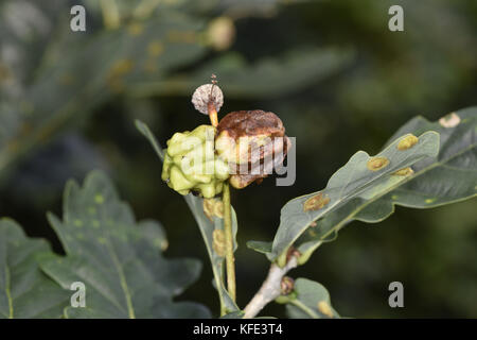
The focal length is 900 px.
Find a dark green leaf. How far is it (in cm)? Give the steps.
Pixel: (118, 257)
Edges: (65, 206), (205, 317)
Apparent size = √((205 − 65)² + (317 − 206)²) = 179 px
Actual size ≈ 4.9 cm
Depth = focal length × actual size ÷ apparent size = 900 × 4.9 ÷ 179 = 24.6 cm
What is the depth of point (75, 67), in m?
0.316
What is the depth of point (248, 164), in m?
0.183
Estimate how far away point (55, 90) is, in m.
0.320
